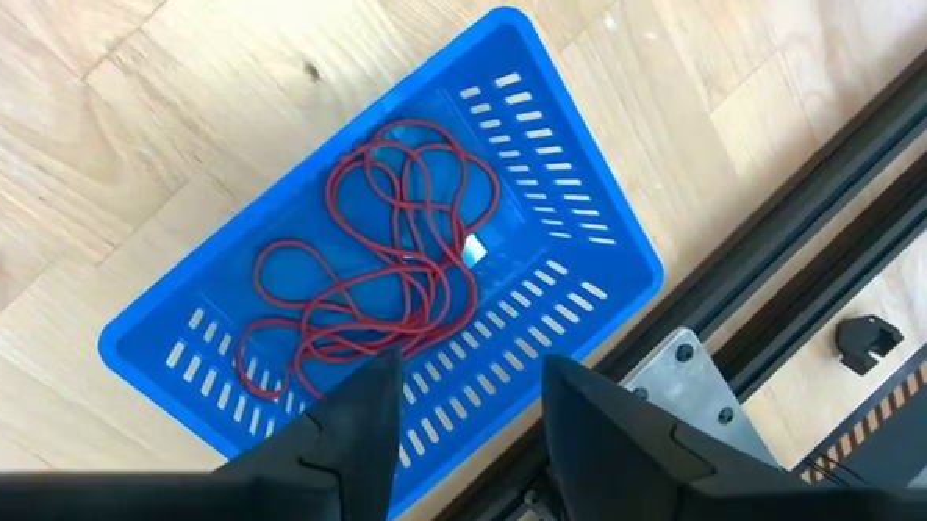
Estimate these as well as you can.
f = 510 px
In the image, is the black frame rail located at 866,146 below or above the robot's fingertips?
The black frame rail located at 866,146 appears above the robot's fingertips in the image.
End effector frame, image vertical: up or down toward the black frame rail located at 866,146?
Up, in the camera frame.
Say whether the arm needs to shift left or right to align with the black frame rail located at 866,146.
Easy: right.
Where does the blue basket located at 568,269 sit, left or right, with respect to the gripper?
Easy: right.
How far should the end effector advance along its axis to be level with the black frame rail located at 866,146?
16.1 centimetres in the pointing direction.
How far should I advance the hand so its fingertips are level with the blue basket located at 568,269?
Around 10.6 centimetres forward.
